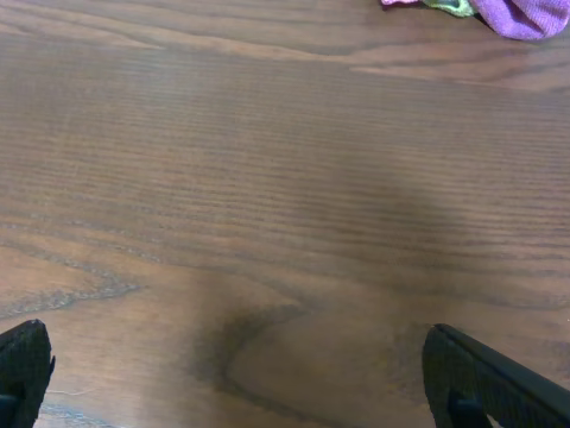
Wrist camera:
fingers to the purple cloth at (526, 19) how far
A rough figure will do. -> 35 cm.
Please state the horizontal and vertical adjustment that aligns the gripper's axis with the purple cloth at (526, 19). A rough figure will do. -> Right by 23 cm; up by 8 cm.
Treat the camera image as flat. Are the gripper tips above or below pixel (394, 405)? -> Above.
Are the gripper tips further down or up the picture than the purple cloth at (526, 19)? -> Down.
